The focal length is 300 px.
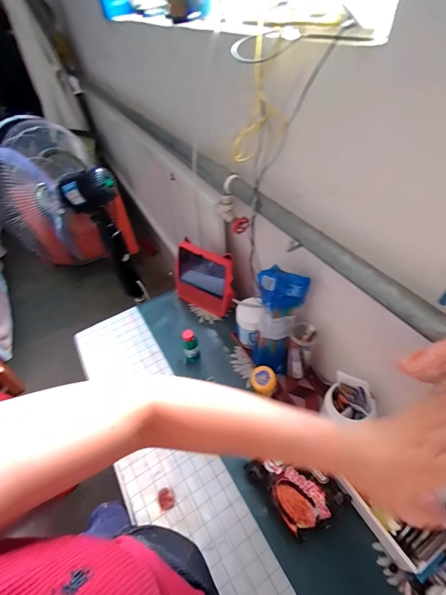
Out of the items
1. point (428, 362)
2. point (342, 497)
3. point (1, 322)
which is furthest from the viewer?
point (1, 322)

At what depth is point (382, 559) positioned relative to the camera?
563 mm

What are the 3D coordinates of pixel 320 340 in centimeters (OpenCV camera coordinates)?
(23.5, 10.2, 70.9)

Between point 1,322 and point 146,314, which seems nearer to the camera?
point 146,314

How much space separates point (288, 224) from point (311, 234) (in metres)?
0.059

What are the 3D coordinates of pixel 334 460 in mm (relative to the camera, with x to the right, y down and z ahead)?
(110, 161, 292)

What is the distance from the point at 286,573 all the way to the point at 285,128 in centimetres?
83.3

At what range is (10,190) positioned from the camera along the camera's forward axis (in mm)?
1312

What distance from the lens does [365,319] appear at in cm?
63.5

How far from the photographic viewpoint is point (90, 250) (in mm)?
1234

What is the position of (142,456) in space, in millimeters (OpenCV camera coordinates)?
(-196, 386, 717)

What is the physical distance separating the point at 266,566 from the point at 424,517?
303 millimetres

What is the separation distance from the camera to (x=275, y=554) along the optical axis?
1.928 ft

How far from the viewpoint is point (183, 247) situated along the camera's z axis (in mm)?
978

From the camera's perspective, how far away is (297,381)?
2.660ft

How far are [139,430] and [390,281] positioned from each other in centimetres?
39.2

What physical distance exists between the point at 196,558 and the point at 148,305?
0.746 meters

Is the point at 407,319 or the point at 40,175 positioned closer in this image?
the point at 407,319

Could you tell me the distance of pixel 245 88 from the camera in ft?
2.755

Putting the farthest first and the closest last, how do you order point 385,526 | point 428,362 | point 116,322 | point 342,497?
point 116,322
point 342,497
point 385,526
point 428,362

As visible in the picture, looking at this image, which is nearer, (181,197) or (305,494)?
(305,494)

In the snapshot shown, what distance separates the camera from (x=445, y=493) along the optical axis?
502 millimetres

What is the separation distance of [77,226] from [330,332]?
976mm
